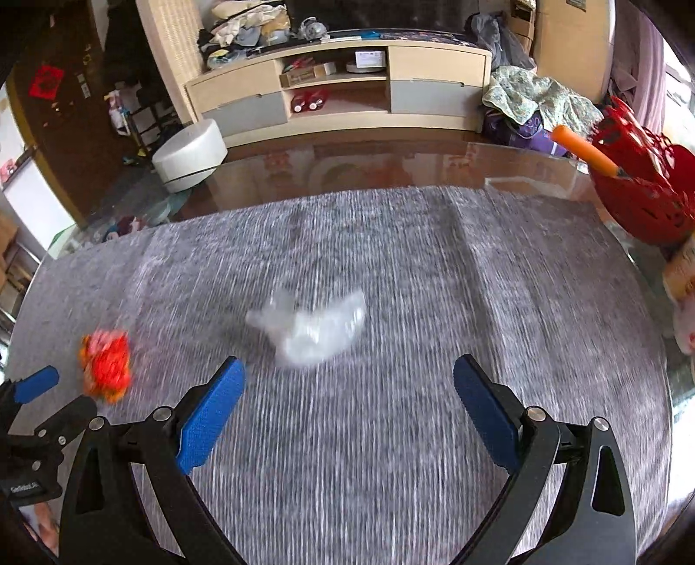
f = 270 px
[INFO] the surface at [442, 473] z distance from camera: 110 mm.
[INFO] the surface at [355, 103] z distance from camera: 1165 mm.
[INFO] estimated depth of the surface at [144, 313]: 187 mm.
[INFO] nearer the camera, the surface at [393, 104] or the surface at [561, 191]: The surface at [561, 191].
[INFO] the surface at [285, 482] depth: 115 mm.
